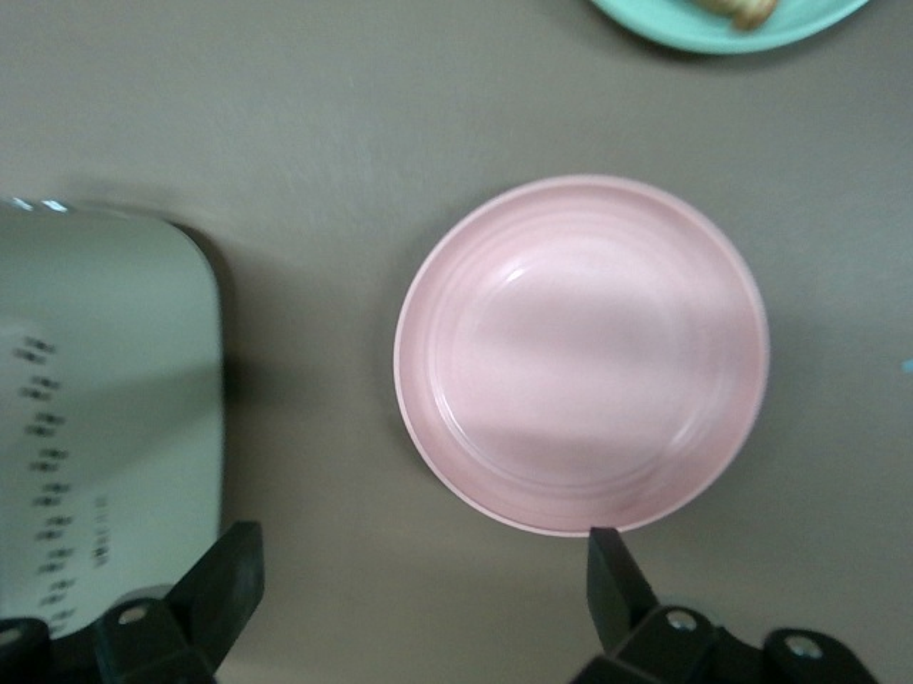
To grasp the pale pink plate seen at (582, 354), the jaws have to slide right.
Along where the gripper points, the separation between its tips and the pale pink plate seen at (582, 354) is 0.16 m.
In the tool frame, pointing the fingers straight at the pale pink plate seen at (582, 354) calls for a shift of 0.08 m right and 0.05 m up.
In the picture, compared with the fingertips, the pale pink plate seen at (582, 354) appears higher.
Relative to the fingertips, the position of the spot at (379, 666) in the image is lower.
